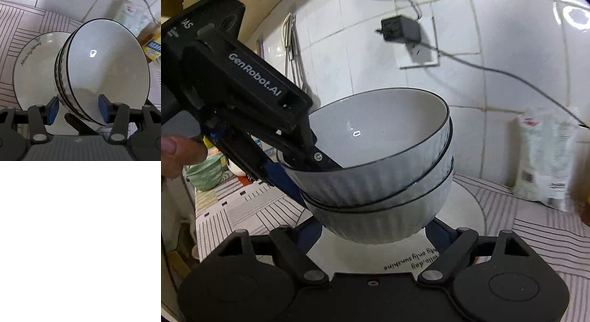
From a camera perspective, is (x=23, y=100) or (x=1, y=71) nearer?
(x=23, y=100)

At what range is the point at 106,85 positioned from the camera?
0.172 meters

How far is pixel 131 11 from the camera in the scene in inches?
11.96

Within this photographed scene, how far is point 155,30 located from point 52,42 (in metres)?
0.352

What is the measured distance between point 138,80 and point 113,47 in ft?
0.182

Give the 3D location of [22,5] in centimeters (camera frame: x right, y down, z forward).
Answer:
(-15.8, -20.2, 29.5)

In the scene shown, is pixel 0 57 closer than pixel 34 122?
No

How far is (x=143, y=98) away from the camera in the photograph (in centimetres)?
15.7

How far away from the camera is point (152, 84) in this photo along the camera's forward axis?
42.7 cm

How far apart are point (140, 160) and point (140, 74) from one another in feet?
0.443

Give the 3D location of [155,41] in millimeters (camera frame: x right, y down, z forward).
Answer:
(241, -119, 365)

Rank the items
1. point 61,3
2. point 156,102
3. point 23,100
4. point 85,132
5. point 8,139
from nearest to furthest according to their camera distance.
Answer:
point 8,139, point 85,132, point 23,100, point 61,3, point 156,102

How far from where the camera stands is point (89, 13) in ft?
1.155

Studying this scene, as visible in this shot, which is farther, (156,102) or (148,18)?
(156,102)

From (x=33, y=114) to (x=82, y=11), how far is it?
34.3 cm

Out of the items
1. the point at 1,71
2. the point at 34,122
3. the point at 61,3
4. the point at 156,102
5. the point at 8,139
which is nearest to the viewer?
the point at 8,139

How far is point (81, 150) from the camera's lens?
0.056 m

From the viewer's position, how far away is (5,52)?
24.0 centimetres

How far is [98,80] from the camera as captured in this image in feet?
0.553

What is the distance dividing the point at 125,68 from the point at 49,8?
287 millimetres

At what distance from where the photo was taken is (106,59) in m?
0.164

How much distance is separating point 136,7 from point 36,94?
32.7 centimetres

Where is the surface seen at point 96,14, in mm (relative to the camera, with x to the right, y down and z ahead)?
(50, -192, 358)
